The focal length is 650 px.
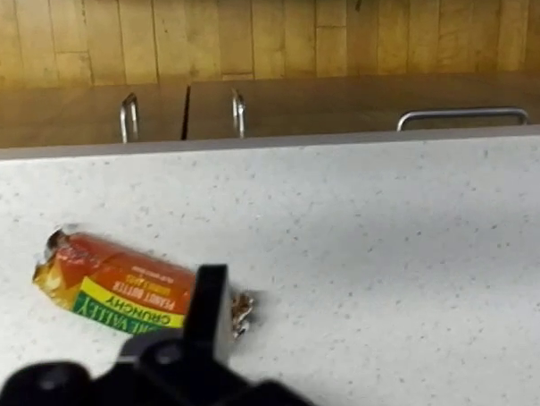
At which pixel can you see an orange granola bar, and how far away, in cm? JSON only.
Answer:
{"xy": [120, 280], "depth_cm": 35.3}

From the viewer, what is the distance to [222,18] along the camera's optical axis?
1184 millimetres

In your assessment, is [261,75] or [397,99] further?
[261,75]

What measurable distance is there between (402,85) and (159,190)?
2.441ft

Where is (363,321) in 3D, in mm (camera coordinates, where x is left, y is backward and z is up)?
(-59, -404, -74)

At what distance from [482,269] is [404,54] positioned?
0.898 metres

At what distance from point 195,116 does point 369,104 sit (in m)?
0.226

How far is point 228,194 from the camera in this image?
0.373 meters

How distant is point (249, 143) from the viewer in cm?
37.4

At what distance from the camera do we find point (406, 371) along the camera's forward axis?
417 mm

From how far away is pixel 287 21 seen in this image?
119.7 cm

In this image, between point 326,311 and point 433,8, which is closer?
point 326,311

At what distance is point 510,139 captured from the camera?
38.3 centimetres

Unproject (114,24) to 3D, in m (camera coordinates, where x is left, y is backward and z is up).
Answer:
(0.276, -1.168, 0.316)

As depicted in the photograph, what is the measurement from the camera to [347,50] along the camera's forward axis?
1220 millimetres

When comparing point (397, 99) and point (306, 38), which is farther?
point (306, 38)

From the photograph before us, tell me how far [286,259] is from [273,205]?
1.37 inches

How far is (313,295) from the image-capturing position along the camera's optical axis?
39.6 centimetres
